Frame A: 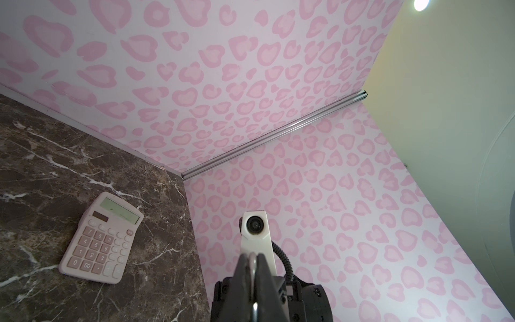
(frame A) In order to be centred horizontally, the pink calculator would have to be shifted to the right.
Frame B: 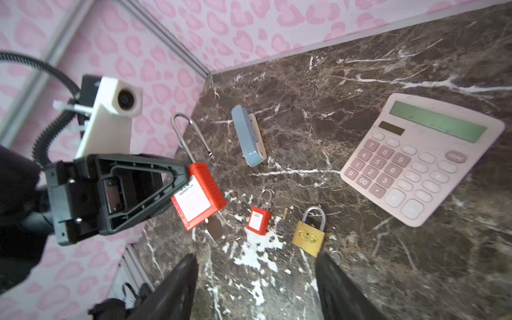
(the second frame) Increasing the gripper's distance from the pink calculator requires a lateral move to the left.
